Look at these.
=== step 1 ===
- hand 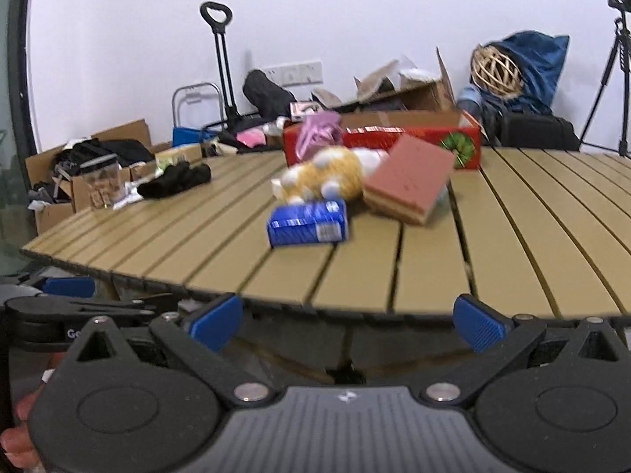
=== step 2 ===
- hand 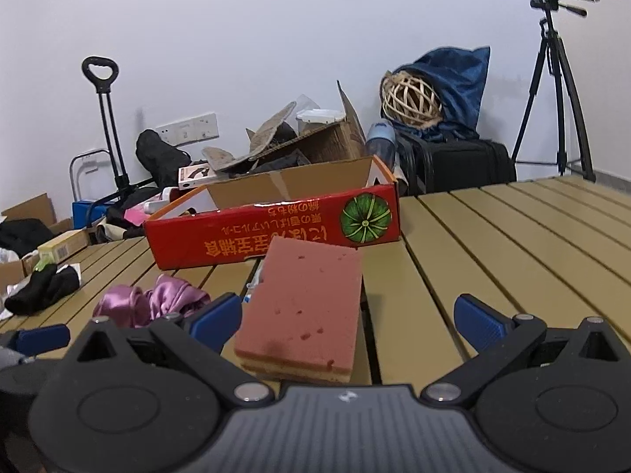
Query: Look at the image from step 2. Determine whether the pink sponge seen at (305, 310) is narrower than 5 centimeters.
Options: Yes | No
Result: No
